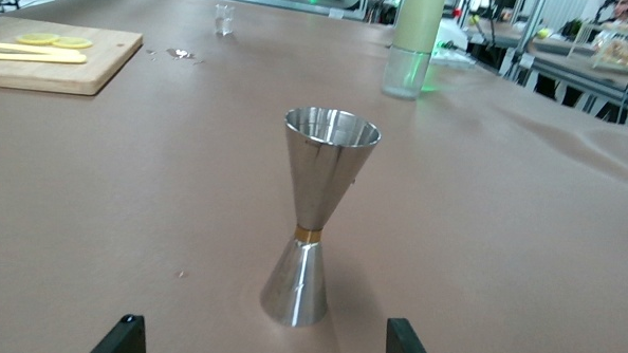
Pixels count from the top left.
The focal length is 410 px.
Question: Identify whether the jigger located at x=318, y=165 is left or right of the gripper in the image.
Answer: Right.

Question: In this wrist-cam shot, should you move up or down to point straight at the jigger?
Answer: Up.

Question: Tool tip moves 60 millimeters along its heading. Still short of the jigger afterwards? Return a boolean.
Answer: False

